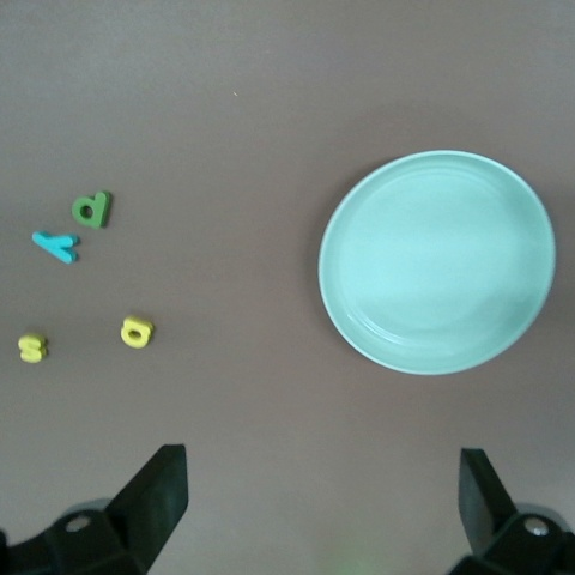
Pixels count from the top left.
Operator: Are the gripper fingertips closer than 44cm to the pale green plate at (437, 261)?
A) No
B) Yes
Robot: B) Yes
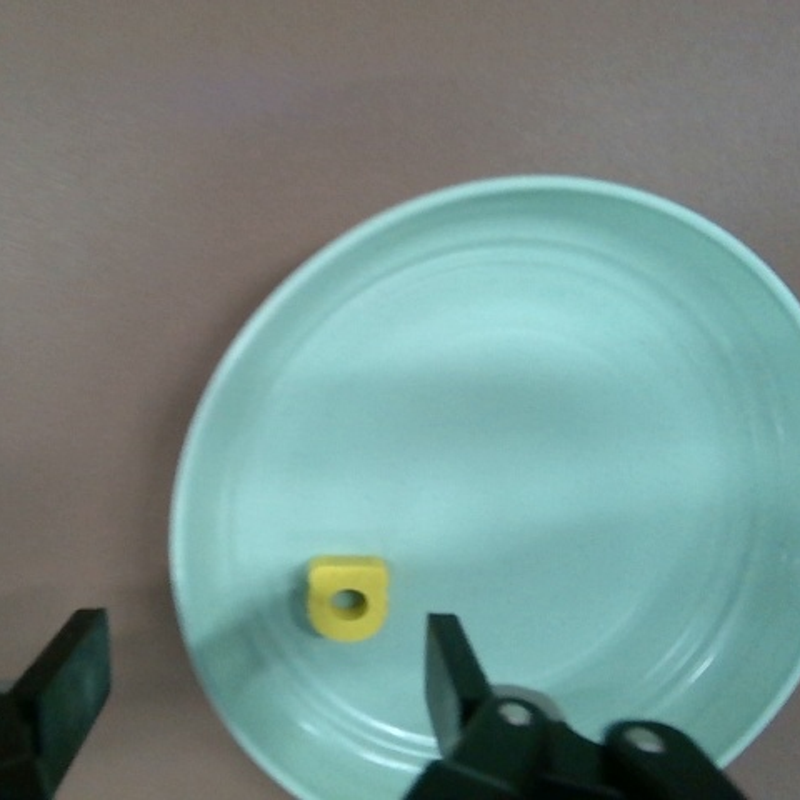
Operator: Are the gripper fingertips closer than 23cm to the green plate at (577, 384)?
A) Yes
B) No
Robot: A) Yes
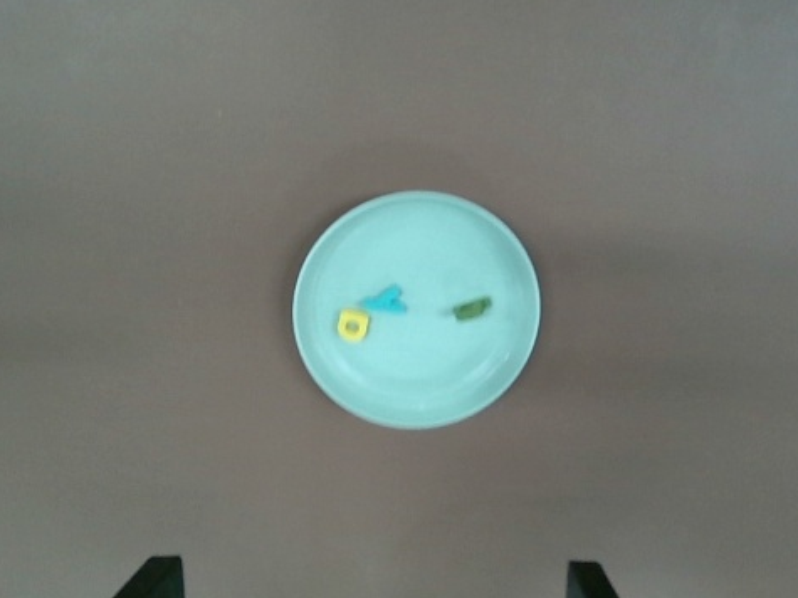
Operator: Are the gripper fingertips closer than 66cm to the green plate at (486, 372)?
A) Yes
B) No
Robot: A) Yes
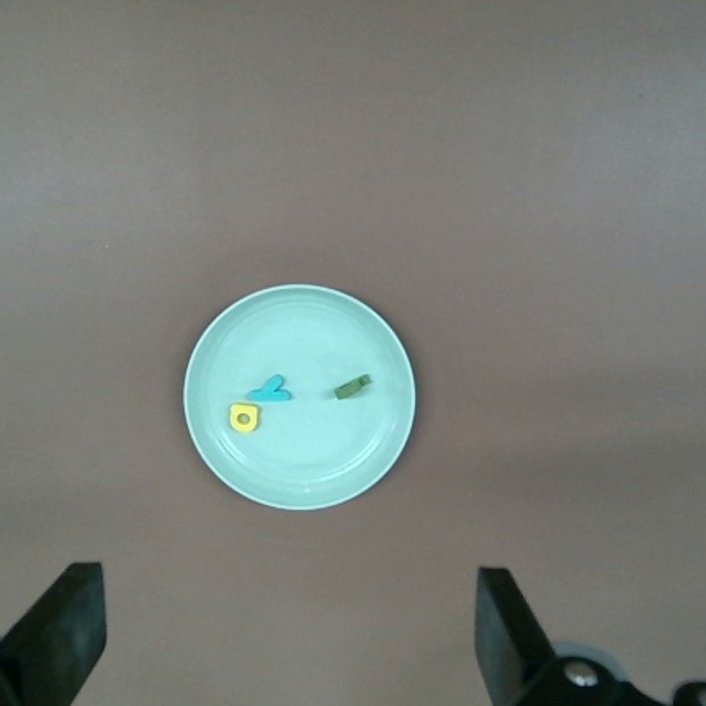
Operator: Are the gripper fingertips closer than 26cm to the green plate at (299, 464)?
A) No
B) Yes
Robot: A) No
